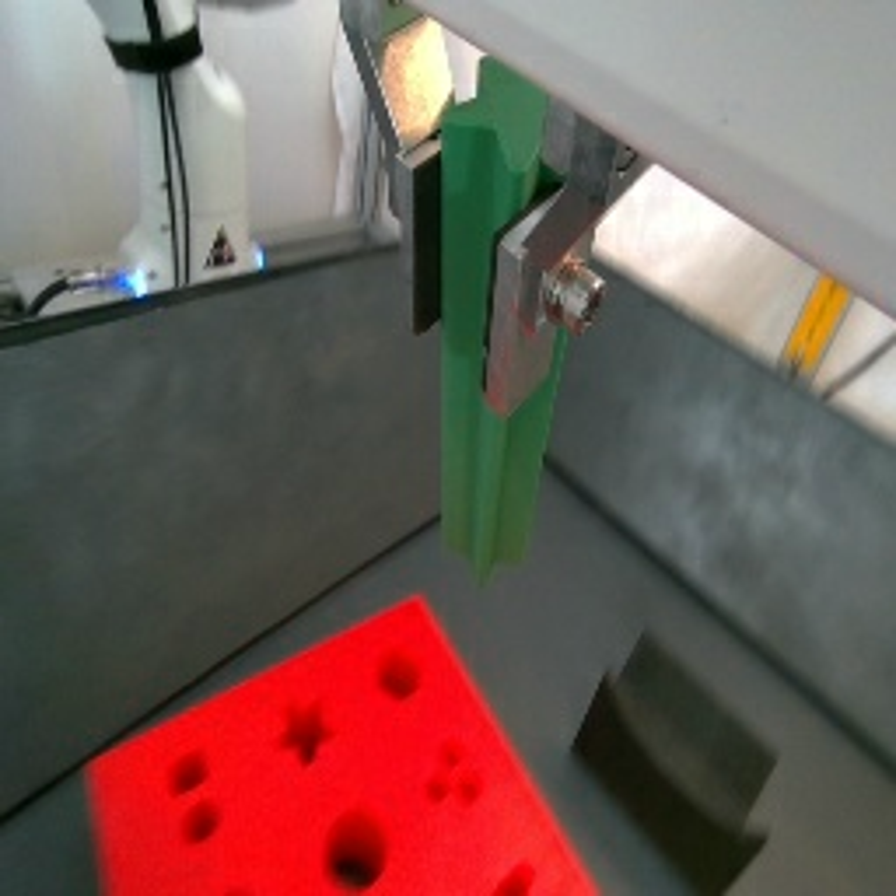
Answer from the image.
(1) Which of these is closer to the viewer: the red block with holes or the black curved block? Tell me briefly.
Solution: The red block with holes is nearer.
